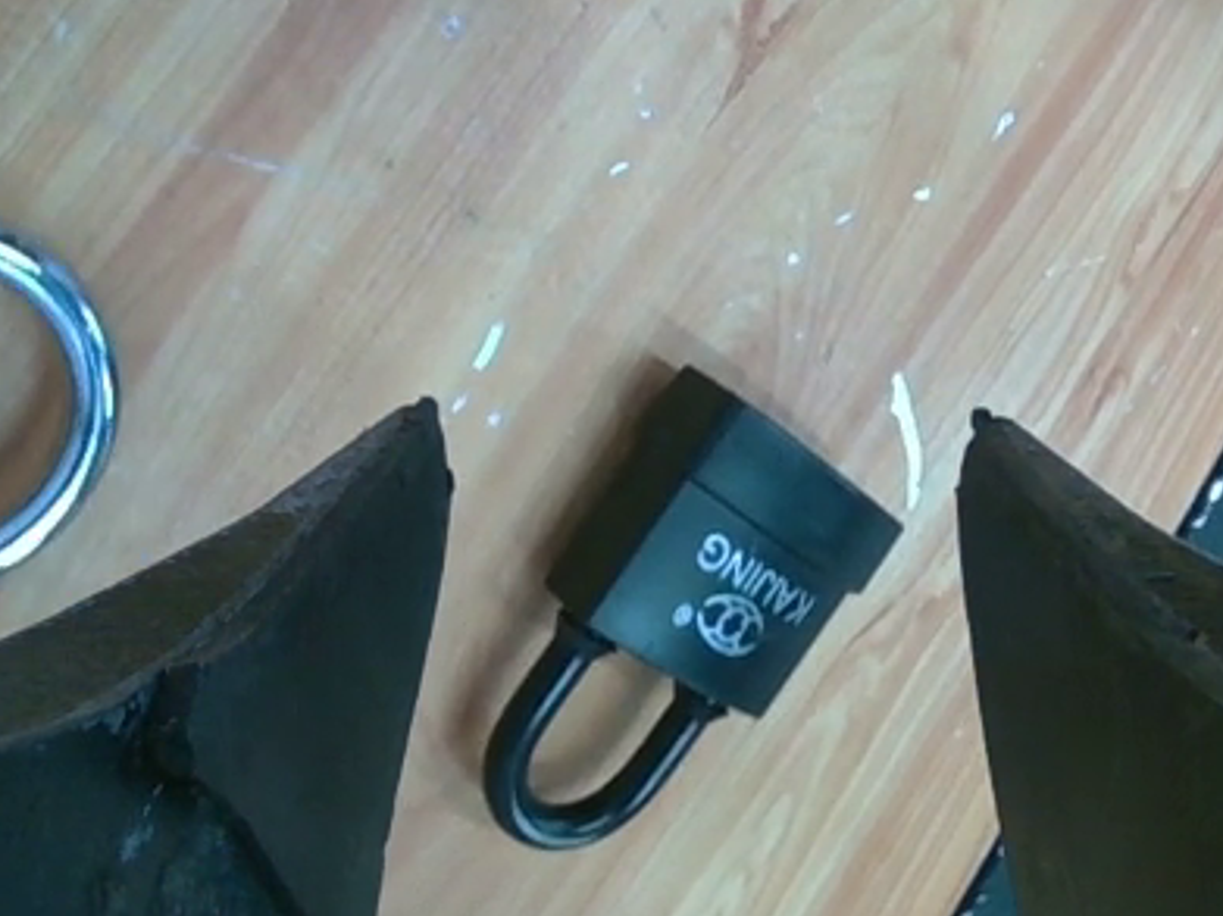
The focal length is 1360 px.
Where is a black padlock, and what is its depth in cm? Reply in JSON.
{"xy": [733, 533], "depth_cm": 23.9}
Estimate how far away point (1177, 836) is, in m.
0.080
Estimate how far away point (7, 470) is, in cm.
19.1
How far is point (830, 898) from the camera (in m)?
0.319
